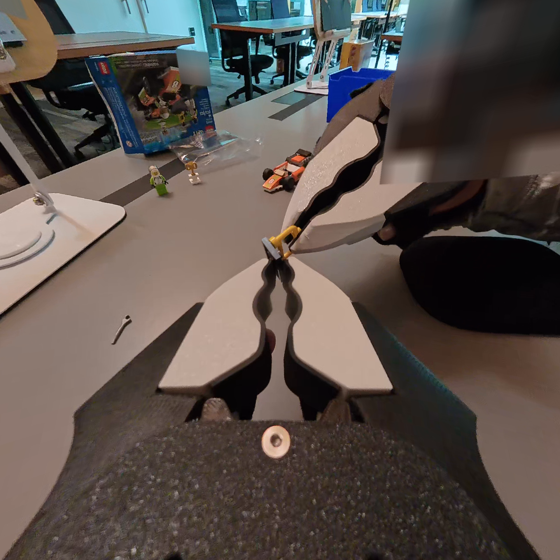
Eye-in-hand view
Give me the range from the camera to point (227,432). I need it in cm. I'd say 5 centimetres.
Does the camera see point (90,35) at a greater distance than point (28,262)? yes
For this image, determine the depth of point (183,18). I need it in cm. Estimated at 433 centimetres.
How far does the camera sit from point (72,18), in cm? The depth is 312 centimetres.
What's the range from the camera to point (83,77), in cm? Estimated at 167 centimetres.
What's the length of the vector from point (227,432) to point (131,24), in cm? roughly 592 centimetres
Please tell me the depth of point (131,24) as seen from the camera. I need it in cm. Looks like 369 centimetres.
